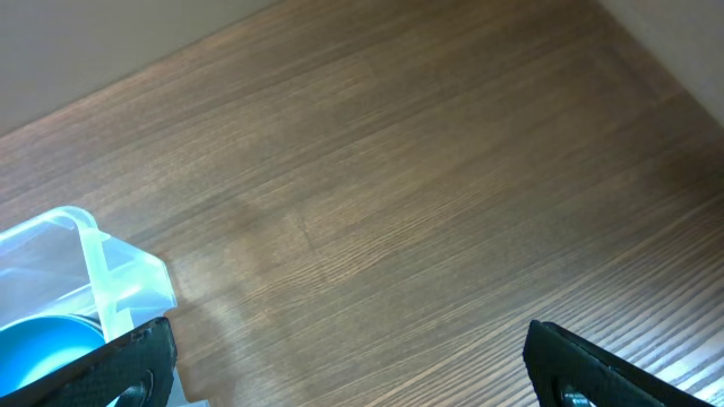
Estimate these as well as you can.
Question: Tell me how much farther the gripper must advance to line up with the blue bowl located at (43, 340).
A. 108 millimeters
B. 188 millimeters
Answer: B.

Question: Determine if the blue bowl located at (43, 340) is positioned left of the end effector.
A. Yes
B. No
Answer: A.

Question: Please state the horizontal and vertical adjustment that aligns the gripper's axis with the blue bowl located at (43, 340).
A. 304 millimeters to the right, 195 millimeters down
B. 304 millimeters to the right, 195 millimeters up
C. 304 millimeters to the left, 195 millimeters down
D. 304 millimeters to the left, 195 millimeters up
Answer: C.

